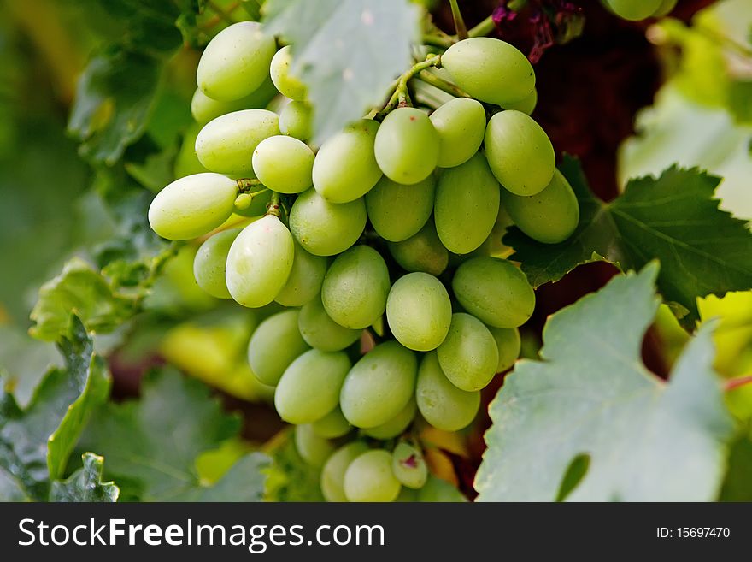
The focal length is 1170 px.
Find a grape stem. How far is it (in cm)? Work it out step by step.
Pixel: (403, 85)
Opposite edges: (376, 119), (434, 55)
Size in pixels = √((434 − 376)² + (119 − 55)²) = 86 px
Real size ≈ 2.2 cm
Depth = focal length × real size / size in pixels = 1170 × 2.2 / 86 = 29.9 cm
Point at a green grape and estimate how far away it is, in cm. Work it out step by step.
Pixel: (466, 205)
Opposite edges: (456, 253), (476, 152)
Size in pixels = √((476 − 456)² + (253 − 152)²) = 103 px
Real size ≈ 2.6 cm
Depth = focal length × real size / size in pixels = 1170 × 2.6 / 103 = 29.5 cm
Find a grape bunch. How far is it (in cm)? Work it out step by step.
Pixel: (371, 248)
Opposite edges: (258, 26), (412, 488)
Size in pixels = √((412 − 258)² + (488 − 26)²) = 487 px
Real size ≈ 12.7 cm
Depth = focal length × real size / size in pixels = 1170 × 12.7 / 487 = 30.5 cm
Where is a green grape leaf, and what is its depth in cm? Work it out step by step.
Pixel: (608, 409)
Opposite edges: (488, 447), (716, 375)
Size in pixels = √((716 − 488)² + (447 − 375)²) = 239 px
Real size ≈ 5.5 cm
Depth = focal length × real size / size in pixels = 1170 × 5.5 / 239 = 26.9 cm
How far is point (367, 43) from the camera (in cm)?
26.5
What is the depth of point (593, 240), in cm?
33.4
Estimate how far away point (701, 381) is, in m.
0.250
